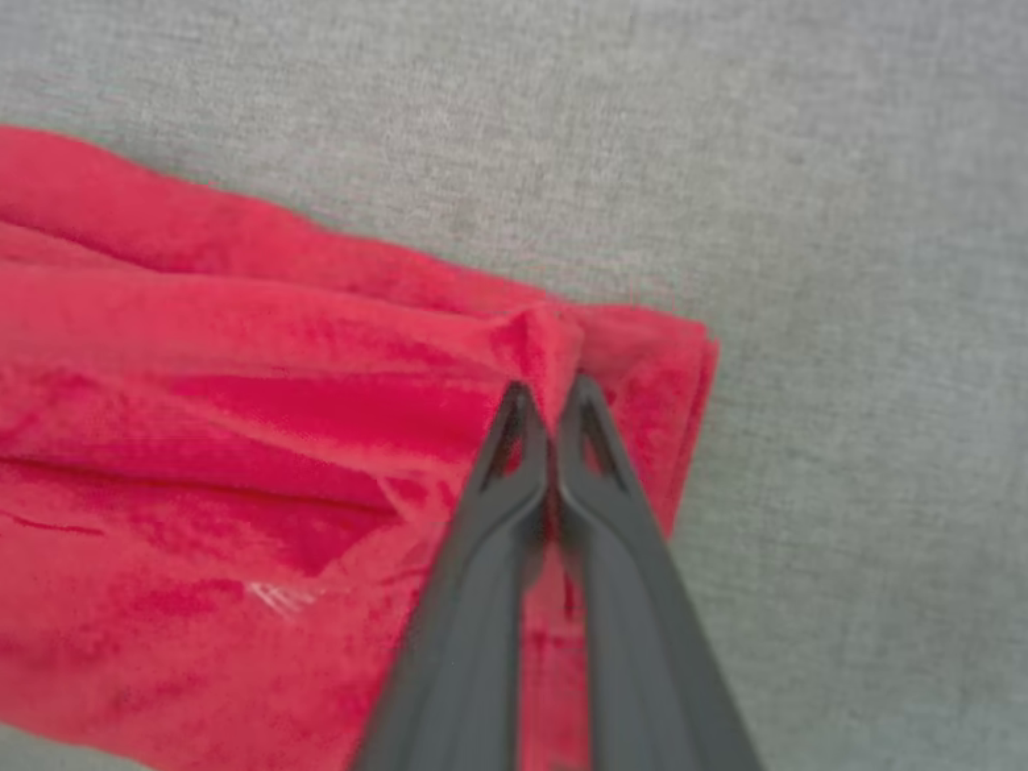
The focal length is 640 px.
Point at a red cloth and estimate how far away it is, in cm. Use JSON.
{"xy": [33, 415], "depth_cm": 15.3}
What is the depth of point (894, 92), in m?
0.155
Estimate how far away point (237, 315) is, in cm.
13.4
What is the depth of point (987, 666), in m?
0.147
